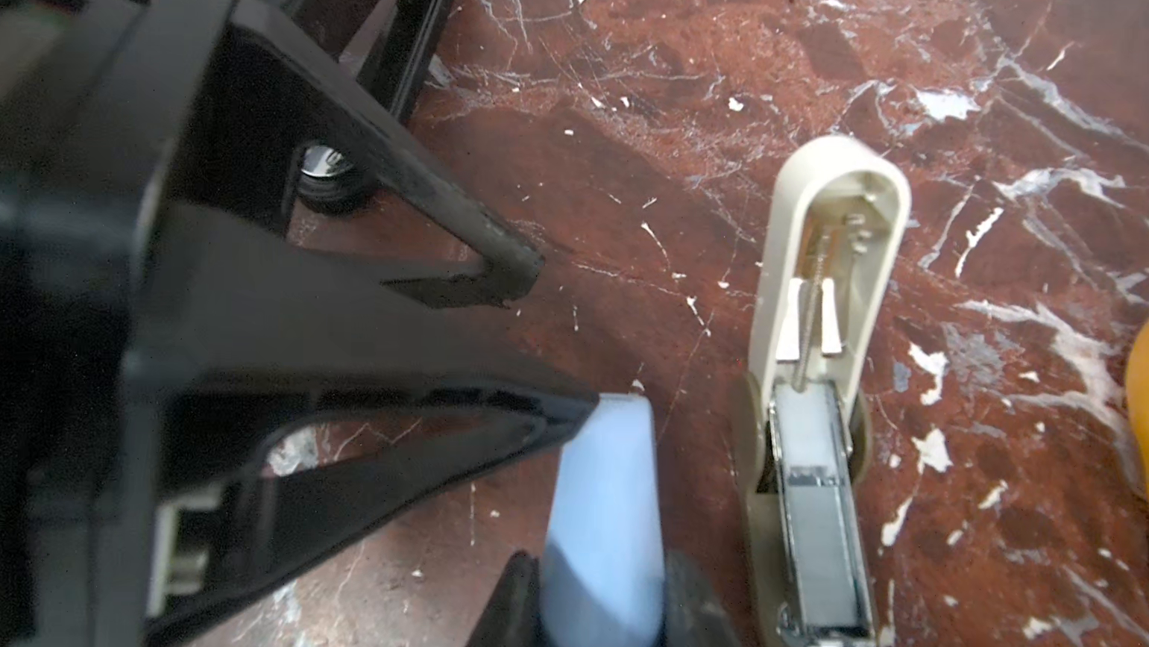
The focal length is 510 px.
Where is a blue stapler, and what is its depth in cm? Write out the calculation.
Location: (607, 480)
Endpoints: (543, 555), (663, 555)
Size in pixels = 663 - 543 = 120 px
Physical size: about 2.3 cm
Depth = focal length * physical size / size in pixels = 510 * 2.3 / 120 = 9.8 cm
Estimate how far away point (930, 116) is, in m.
0.188
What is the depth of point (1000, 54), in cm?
19.9
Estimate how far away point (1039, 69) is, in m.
0.195
